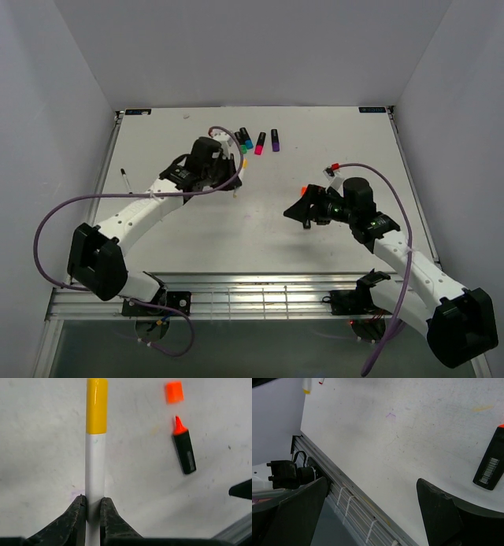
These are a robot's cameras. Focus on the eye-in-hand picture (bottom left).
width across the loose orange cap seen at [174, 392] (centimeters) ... 2.8
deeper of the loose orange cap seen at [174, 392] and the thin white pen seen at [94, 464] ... loose orange cap
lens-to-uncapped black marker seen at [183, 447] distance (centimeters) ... 36.3
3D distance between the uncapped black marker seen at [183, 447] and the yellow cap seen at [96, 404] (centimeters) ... 28.0
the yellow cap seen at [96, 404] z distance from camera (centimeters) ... 12.0
